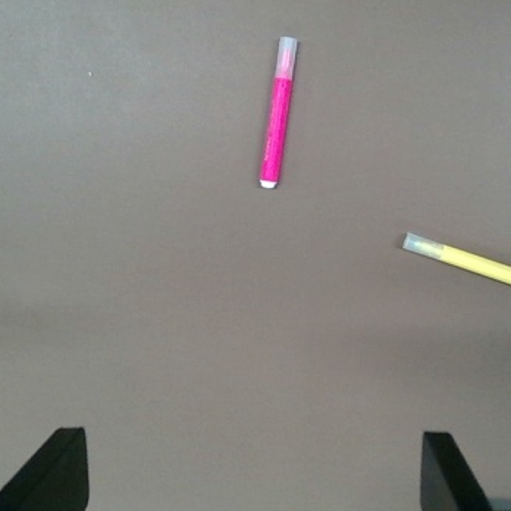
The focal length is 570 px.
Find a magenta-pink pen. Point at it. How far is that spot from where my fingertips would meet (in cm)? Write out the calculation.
Where the fingertips would meet: pixel (261, 445), depth ≈ 16.4 cm
Magenta-pink pen: pixel (270, 171), depth ≈ 51.7 cm
Ahead = object depth − fingertip depth = 51.7 − 16.4 = 35.3 cm
Right of the fingertips ≈ -1.5 cm
Down from the fingertips ≈ -12.1 cm
Straight-line distance = √(ahead² + right² + down²) = √(35.3² + (-1.5)² + (-12.1)²) = 37.3 cm
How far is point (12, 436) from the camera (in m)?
0.58
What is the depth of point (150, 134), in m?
0.53
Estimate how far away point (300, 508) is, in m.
0.59
